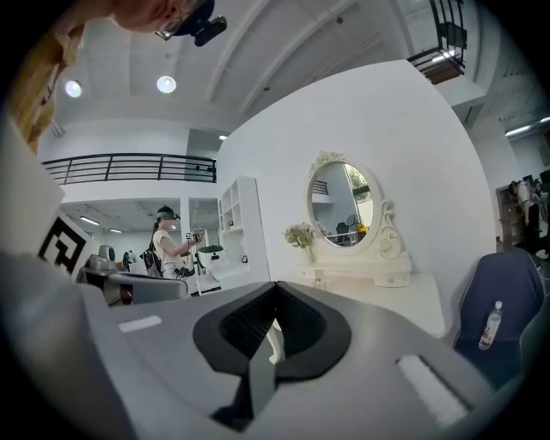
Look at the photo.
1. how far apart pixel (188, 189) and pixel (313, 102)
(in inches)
127.3
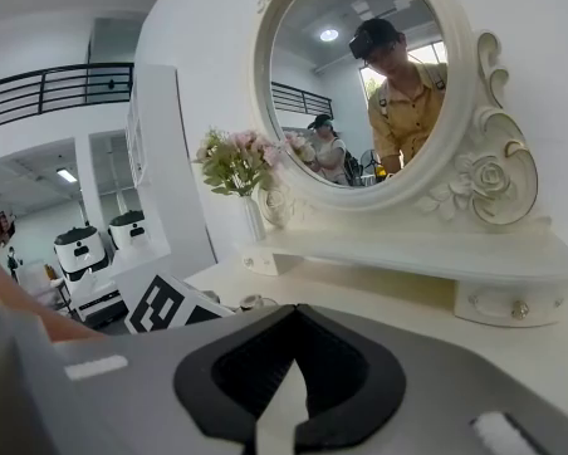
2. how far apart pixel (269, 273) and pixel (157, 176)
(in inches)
33.8
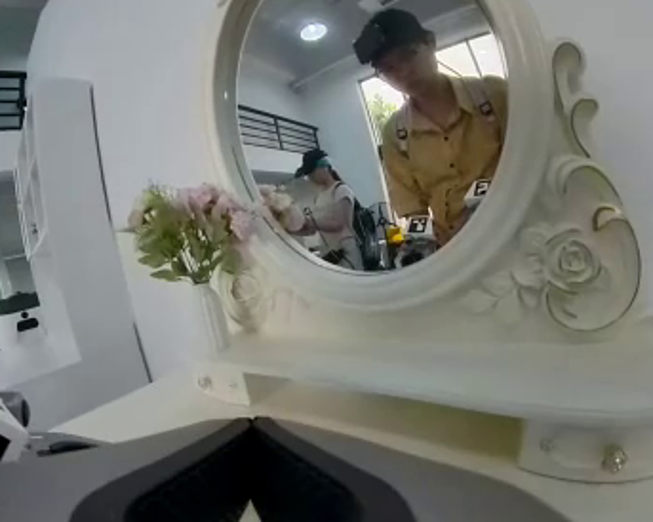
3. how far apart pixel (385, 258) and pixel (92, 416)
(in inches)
24.6
